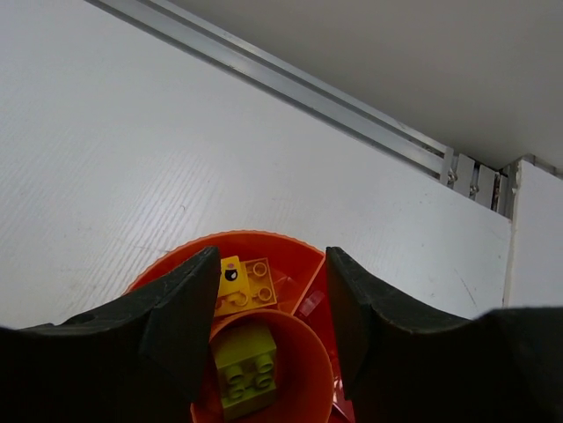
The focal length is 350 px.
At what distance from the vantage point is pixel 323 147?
332 millimetres

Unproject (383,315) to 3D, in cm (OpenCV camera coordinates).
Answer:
(2.1, 2.1, 7.2)

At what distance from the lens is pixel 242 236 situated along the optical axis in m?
0.186

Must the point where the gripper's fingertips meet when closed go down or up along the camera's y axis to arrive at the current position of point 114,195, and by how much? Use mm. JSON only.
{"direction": "up", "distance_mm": 33}

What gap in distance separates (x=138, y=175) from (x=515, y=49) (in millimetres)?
351

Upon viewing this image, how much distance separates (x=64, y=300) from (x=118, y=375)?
21.1 cm

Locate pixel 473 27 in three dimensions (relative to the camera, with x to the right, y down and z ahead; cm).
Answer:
(17.1, -17.0, 30.6)

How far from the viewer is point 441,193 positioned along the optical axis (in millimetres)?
354

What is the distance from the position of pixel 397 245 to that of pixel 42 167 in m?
0.301

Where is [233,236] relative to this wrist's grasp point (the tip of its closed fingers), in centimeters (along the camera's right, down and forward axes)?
(-2.1, -0.5, 3.5)

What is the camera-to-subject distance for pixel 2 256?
23.2 cm

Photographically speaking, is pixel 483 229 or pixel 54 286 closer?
pixel 54 286

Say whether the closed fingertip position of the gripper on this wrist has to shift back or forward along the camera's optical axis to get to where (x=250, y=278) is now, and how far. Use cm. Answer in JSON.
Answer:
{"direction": "forward", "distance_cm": 5.0}

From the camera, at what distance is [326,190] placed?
12.49 inches

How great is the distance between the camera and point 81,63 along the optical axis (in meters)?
0.291

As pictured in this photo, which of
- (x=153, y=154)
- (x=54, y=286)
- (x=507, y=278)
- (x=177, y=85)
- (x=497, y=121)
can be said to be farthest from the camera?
(x=497, y=121)

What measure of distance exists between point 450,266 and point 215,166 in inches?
9.45

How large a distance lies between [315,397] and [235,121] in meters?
0.239

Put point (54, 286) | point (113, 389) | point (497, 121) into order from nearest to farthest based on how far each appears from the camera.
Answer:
point (113, 389) < point (54, 286) < point (497, 121)

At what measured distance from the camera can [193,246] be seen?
0.177 metres

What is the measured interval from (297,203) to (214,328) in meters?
0.172

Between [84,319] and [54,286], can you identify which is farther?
[54,286]

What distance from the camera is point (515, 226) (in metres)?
0.363

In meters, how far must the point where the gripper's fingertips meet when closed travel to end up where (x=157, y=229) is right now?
0.148

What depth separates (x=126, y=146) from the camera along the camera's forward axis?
0.916 ft

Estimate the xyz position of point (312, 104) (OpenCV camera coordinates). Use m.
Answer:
(0.031, -0.119, 0.367)

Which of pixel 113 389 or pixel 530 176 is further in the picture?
pixel 530 176
